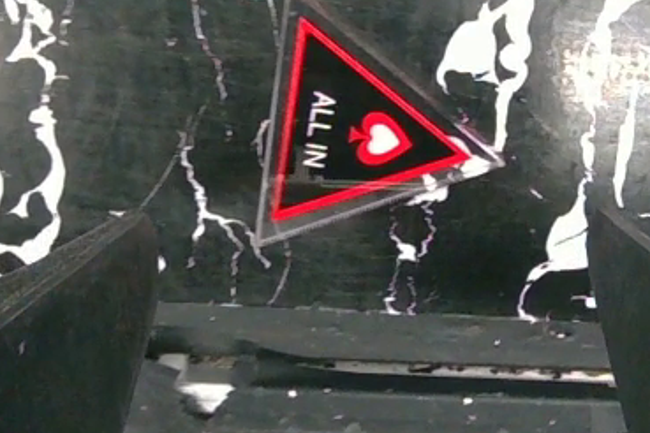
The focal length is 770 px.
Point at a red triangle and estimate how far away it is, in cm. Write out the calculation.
Pixel: (309, 34)
Edge pixels: (275, 220), (387, 84)
Apparent size = √((387 − 275)² + (220 − 84)²) = 176 px
Real size ≈ 4.8 cm
Distance = focal length × real size ÷ apparent size = 770 × 4.8 ÷ 176 = 21.0 cm
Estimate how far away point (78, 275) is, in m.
0.109
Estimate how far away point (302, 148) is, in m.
0.201
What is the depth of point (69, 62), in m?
0.203
